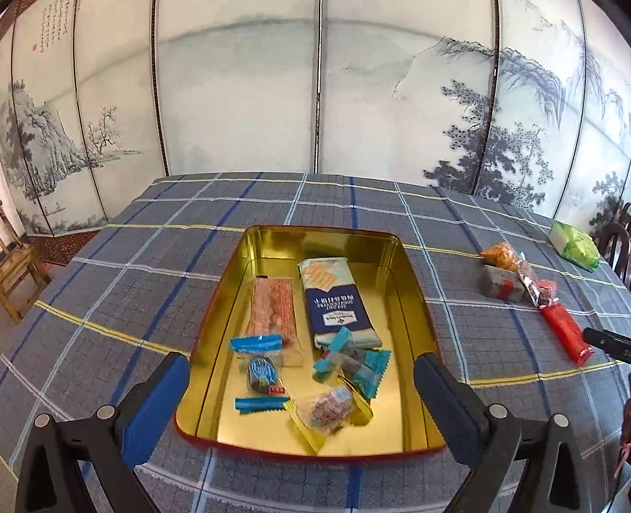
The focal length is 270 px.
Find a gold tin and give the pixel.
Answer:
(416, 312)

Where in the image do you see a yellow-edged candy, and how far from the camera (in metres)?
(330, 410), 0.162 metres

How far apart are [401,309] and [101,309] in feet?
1.15

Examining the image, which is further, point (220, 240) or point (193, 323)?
point (220, 240)

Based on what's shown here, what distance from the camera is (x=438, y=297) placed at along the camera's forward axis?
29.4 cm

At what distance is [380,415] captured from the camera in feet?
0.59

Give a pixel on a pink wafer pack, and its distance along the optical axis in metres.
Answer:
(272, 312), 0.238 metres

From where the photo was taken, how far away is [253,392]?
7.18 inches

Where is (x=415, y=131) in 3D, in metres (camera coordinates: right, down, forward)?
(0.283, -0.356, 0.659)

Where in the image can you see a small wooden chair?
(4, 264)

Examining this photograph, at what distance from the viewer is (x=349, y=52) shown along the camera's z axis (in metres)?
0.55

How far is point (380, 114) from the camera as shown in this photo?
64.6cm

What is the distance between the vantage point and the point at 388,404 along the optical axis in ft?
0.62

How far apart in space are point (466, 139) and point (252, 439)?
0.84 meters

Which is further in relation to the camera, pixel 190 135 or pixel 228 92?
pixel 190 135

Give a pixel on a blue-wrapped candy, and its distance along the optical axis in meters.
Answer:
(262, 375), 0.182 meters

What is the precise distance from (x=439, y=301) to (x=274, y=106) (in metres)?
0.65

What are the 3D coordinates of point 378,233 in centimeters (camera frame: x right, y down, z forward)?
(7.4, -2.8, 30.6)

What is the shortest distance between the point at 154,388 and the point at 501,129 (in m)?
0.93

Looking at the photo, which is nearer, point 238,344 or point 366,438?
point 366,438

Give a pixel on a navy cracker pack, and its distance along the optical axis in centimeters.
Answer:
[334,307], 25.0 centimeters

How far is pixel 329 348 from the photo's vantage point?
0.697 feet

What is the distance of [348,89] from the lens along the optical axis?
2.017 ft
